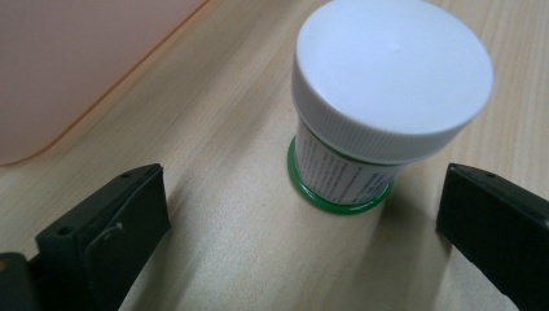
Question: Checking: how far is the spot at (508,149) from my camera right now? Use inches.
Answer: 4.4 inches

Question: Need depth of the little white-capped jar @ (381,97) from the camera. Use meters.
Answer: 0.053 meters

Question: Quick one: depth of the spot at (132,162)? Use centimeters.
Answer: 10.7 centimeters

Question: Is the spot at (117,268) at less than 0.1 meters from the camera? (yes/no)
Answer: yes

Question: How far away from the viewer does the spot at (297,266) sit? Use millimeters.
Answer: 92 millimeters

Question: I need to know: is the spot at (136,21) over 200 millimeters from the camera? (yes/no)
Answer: no

